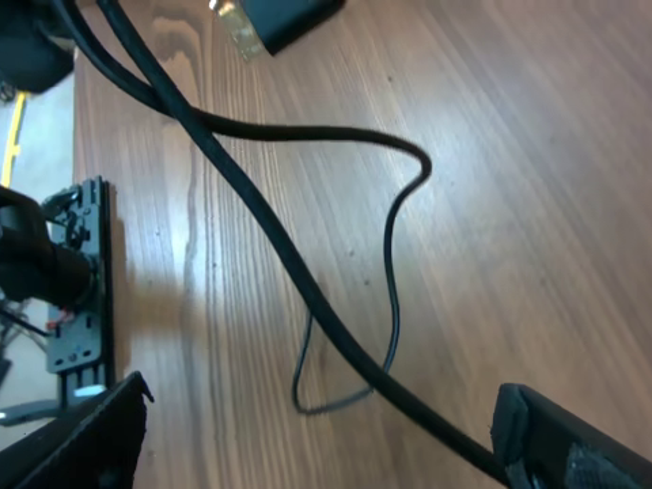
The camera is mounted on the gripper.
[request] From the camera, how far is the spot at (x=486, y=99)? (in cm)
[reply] 50.1 cm
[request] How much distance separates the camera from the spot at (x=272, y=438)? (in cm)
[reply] 41.9 cm
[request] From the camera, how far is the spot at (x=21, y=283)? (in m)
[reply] 0.418 m
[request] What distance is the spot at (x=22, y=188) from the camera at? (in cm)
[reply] 174.8 cm
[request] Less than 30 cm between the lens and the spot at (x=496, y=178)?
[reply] no
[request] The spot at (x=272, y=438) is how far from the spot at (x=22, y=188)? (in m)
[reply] 1.814 m
